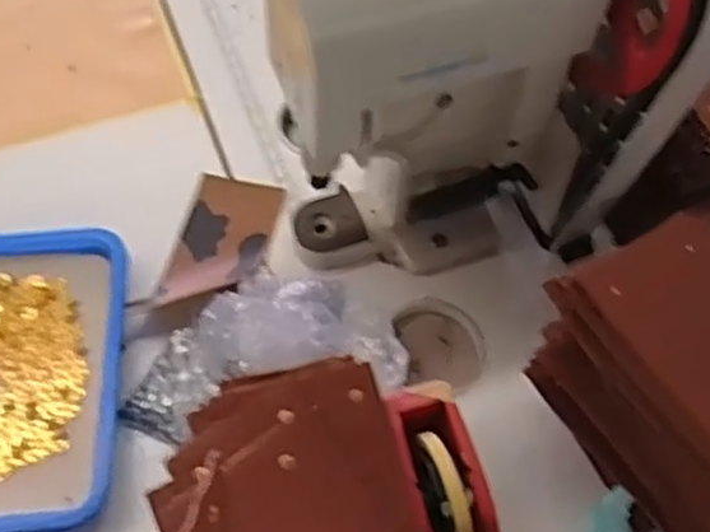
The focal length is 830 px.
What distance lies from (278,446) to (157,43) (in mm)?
555

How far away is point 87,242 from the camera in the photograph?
823 mm

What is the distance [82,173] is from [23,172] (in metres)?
0.062

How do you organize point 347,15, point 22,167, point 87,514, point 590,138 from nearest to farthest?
point 347,15
point 87,514
point 590,138
point 22,167

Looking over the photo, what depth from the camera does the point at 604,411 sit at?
598 mm

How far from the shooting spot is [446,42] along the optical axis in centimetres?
65.5

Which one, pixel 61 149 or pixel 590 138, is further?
pixel 61 149

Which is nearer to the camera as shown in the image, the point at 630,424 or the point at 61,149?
the point at 630,424

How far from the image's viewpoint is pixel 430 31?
64.6cm

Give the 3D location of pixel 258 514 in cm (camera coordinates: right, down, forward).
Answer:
(-6.8, 17.6, 60.9)

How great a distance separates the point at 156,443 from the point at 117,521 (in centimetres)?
6.9

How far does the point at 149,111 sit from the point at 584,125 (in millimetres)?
476

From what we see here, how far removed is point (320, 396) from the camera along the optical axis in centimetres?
65.1

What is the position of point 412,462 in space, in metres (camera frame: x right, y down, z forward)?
(0.046, 0.154, 0.668)

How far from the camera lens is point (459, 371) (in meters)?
0.823

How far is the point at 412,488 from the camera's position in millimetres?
656

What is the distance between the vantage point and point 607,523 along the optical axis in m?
0.674

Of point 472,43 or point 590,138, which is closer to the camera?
point 472,43

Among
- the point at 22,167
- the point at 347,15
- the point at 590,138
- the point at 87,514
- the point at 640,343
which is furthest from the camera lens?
the point at 22,167

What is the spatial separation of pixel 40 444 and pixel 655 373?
514 mm

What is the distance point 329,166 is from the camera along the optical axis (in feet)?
2.447

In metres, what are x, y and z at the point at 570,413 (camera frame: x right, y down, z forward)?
(0.165, 0.112, 0.640)

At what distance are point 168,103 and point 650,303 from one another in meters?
0.595
